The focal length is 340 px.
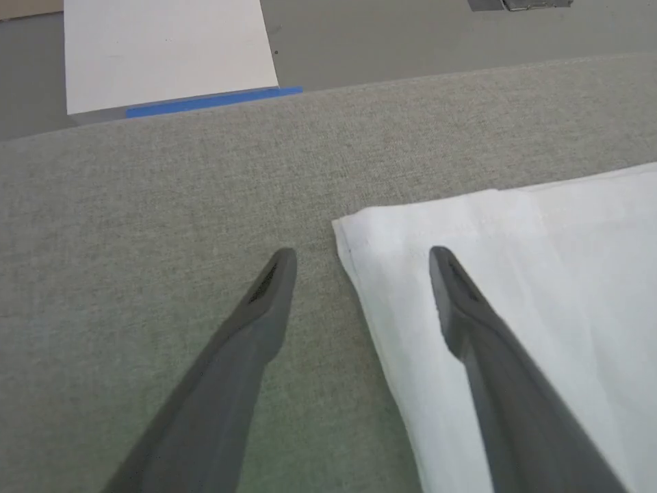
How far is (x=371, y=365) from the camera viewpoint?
12.4 centimetres

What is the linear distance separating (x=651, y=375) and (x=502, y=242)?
0.080 m

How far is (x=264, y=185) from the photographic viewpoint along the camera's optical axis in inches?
5.48

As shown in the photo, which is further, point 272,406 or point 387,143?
point 387,143

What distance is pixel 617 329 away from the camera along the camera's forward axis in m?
0.128

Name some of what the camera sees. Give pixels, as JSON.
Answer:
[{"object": "white box", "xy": [167, 54]}, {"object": "smooth grey floor", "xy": [393, 34]}]

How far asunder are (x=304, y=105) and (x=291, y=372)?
0.114 metres

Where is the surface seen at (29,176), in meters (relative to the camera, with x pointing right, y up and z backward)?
(-0.120, 0.028, -0.137)

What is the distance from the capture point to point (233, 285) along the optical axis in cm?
12.9

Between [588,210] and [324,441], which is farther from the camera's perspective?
[588,210]

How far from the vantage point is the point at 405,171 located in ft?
0.474

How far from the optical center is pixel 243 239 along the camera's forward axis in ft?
0.438

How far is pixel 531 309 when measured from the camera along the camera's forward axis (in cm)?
12.8

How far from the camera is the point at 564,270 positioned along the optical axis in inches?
5.23

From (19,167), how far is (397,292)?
0.160 m

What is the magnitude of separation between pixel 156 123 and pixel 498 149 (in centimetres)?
15.3

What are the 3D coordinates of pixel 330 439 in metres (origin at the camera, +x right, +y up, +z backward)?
(0.001, -0.067, -0.119)

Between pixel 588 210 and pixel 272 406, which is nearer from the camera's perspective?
pixel 272 406
